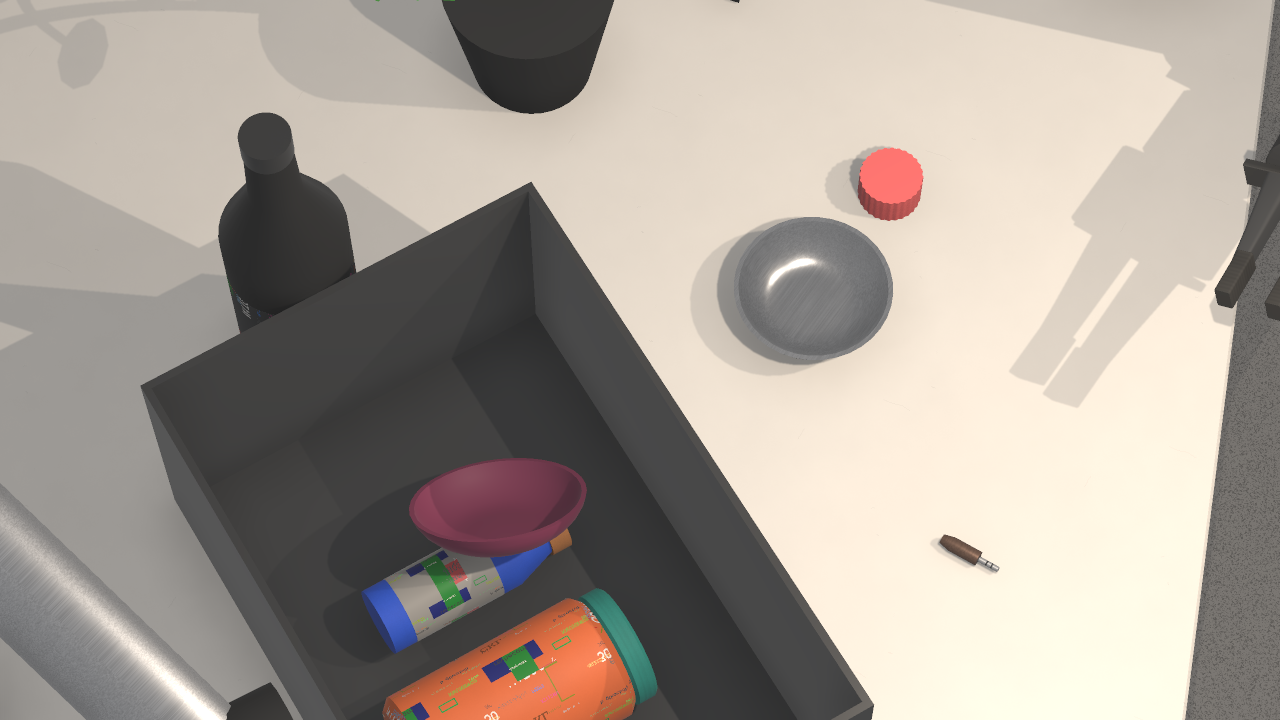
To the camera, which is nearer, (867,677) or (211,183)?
(867,677)

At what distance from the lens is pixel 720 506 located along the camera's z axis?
6.833 feet

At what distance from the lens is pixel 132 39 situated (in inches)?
93.50

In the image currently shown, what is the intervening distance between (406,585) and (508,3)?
378 millimetres

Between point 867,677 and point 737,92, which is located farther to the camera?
point 737,92

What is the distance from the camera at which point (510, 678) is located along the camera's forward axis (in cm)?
210.0

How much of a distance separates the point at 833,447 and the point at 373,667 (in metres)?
0.318

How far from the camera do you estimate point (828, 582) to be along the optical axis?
221.4cm

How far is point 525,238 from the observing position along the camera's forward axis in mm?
2187

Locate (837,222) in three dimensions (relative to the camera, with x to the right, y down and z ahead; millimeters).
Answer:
(125, -87, 2287)

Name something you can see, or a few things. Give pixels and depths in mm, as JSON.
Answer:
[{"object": "bottle", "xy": [447, 590], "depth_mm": 2165}, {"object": "cap", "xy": [890, 184], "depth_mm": 2303}]

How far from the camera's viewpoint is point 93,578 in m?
1.706

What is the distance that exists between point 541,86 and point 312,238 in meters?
0.279

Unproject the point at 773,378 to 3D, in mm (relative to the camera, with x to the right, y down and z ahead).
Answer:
(84, 12, 2272)

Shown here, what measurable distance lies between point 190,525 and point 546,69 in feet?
1.187

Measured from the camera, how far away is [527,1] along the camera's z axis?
2270 millimetres

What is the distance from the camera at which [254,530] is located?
222.5cm
